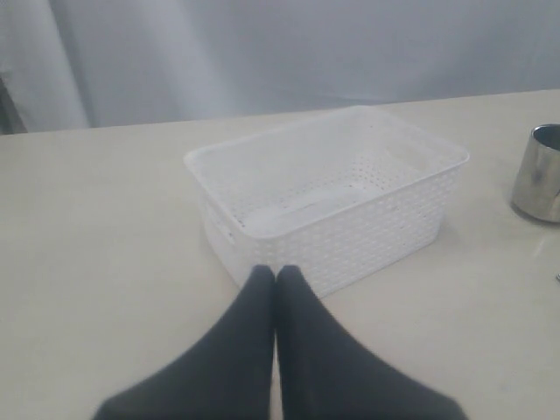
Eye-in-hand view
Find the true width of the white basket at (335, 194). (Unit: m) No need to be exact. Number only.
0.24
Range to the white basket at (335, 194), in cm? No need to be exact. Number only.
51
